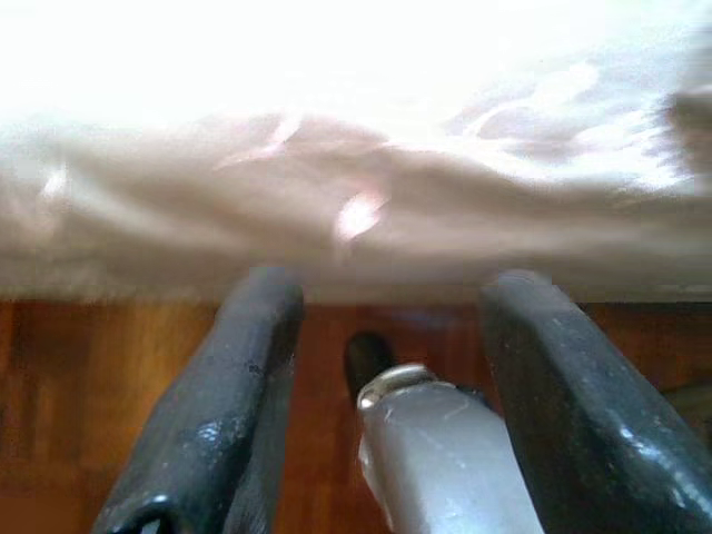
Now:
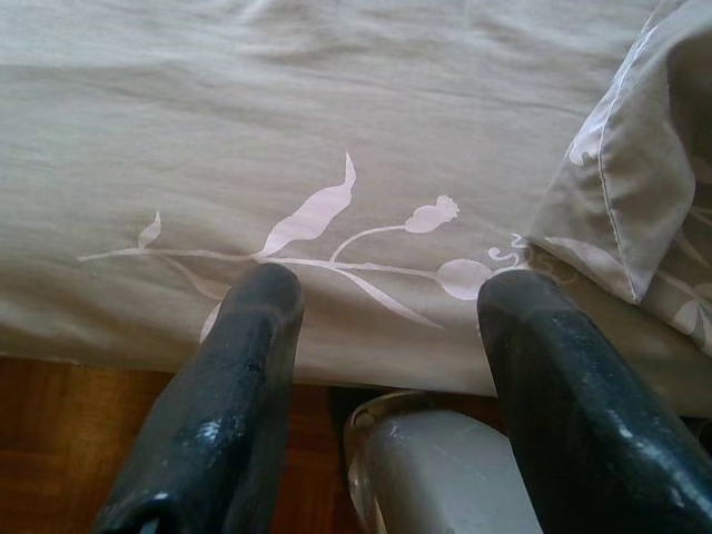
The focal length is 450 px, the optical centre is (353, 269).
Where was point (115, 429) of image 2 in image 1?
hidden
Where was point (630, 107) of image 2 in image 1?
out of view
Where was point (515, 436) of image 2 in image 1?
on the gripper
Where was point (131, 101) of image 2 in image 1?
out of view
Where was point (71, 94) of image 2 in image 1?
out of view
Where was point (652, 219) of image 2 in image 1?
out of view
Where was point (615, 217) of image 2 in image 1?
out of view
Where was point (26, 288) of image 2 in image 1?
[146, 201]
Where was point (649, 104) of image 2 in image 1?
out of view
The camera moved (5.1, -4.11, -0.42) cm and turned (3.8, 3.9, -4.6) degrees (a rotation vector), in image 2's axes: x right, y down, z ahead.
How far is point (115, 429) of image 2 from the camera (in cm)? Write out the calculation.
In image 1: hidden, so can't triangulate
Estimated depth: about 67.0 cm
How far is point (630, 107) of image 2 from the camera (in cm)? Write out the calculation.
In image 1: out of view, so can't triangulate
Estimated depth: about 18.5 cm
